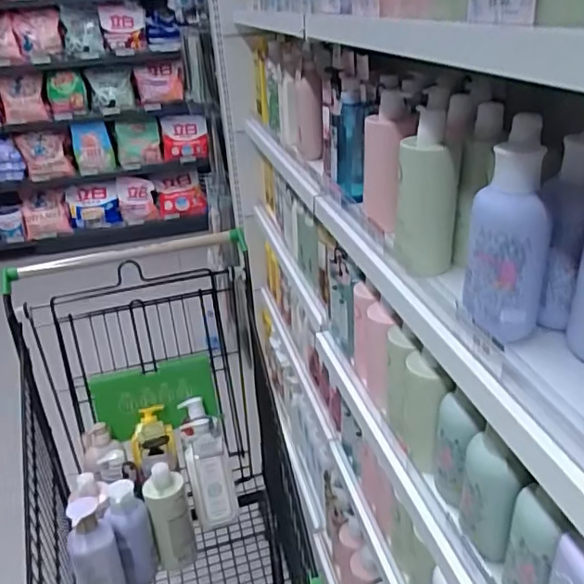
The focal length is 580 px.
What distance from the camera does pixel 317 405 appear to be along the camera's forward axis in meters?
1.54

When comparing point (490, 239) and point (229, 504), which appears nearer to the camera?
point (490, 239)

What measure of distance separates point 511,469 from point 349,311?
1.546 ft

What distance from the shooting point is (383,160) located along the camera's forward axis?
890 mm

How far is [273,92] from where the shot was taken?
150.4cm

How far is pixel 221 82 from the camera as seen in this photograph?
69.95 inches

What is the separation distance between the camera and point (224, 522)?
1209 mm

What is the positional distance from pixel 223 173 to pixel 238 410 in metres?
1.21

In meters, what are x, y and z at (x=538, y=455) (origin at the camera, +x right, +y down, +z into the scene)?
(0.251, 0.167, 0.588)

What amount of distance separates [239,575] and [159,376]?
44.0 centimetres

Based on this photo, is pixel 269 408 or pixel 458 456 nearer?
pixel 458 456

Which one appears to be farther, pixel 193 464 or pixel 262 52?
pixel 262 52

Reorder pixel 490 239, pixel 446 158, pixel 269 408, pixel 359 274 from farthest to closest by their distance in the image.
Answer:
1. pixel 269 408
2. pixel 359 274
3. pixel 446 158
4. pixel 490 239

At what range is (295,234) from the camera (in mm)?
1424

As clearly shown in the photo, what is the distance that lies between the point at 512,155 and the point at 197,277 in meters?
0.78

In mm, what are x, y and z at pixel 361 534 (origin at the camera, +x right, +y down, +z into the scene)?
(153, 531, 1263)

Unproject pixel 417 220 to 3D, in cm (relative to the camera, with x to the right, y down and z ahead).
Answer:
(16.3, -9.3, 74.7)

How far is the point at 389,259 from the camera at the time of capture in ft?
2.67

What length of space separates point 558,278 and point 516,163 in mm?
143

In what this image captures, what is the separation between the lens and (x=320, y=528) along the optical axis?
4.797ft

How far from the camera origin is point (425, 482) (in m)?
0.85

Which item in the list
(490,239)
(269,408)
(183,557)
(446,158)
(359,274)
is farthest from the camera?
(269,408)

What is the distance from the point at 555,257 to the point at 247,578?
937mm
